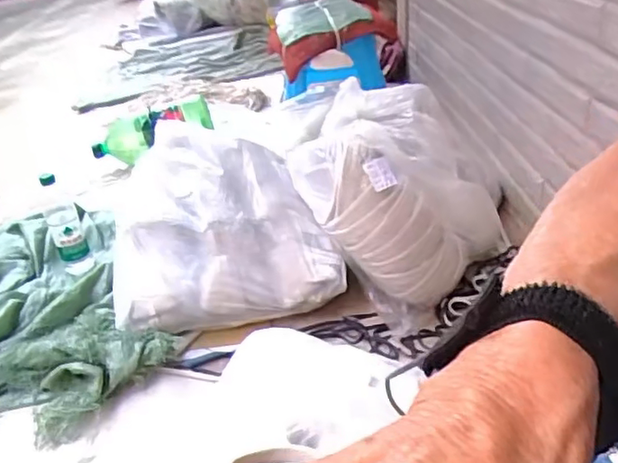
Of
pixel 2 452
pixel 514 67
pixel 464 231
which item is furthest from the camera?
pixel 514 67

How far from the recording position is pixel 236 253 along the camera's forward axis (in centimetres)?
107.2

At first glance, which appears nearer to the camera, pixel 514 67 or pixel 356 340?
pixel 356 340

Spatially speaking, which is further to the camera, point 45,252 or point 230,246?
point 45,252

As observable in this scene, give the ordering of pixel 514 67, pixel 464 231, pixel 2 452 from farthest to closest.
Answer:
pixel 514 67, pixel 464 231, pixel 2 452

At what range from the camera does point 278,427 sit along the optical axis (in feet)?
2.68

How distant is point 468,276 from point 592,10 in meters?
0.49

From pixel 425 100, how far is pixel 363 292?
40.0cm

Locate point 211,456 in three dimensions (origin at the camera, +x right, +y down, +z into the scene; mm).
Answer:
(-145, 333, 893)

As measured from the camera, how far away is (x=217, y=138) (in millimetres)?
1176

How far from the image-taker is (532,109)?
1.14m

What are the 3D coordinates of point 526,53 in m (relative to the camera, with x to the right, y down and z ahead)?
(0.425, -0.348, 1.178)

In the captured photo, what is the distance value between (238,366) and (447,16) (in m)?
1.23

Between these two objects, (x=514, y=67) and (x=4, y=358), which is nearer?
(x=4, y=358)

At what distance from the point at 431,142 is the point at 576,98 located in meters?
0.28

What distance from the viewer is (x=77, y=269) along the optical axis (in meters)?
1.37

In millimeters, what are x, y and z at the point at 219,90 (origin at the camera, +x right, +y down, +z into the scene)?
(-352, -554, 2368)

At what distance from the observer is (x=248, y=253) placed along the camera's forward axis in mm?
1061

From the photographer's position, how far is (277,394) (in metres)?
0.84

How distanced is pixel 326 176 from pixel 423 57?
3.877 feet

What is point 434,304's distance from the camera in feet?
3.43

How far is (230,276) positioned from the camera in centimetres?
105.3
